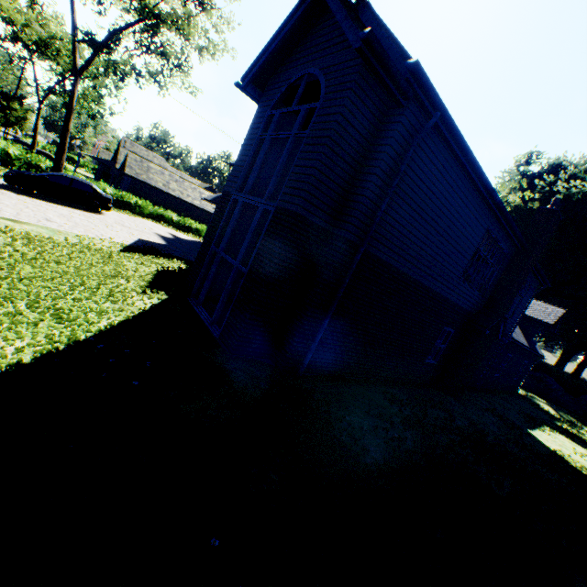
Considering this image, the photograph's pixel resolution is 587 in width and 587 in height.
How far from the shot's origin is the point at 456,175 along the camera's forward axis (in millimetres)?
8109

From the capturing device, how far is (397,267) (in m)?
8.20

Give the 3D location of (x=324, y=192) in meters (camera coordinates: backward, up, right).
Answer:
(-6.52, 2.25, 0.68)

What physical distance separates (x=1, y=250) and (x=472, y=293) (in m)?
15.4

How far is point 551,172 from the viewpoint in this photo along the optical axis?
4053 centimetres

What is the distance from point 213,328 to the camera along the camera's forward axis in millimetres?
7680

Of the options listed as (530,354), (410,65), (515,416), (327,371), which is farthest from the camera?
(530,354)

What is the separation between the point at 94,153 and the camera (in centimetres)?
7462

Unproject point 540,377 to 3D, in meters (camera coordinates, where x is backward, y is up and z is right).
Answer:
(-30.78, -8.80, 25.92)

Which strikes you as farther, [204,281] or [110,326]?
[204,281]

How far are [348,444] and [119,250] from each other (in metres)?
11.8

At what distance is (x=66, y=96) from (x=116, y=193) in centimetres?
1416

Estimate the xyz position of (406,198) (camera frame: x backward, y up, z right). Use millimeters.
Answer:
(-7320, 2368, 2825)

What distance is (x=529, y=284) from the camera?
1530 centimetres

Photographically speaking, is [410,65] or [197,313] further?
[197,313]

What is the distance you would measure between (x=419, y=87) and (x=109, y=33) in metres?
25.6

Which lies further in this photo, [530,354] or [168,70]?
[168,70]

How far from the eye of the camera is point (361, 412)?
6.88 m

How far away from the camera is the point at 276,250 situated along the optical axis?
6.46 metres

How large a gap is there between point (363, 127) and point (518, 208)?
4506cm

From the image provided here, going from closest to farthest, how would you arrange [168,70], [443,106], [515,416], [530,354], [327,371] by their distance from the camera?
1. [443,106]
2. [327,371]
3. [515,416]
4. [530,354]
5. [168,70]

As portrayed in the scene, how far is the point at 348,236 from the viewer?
21.9ft

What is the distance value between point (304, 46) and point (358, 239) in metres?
5.46
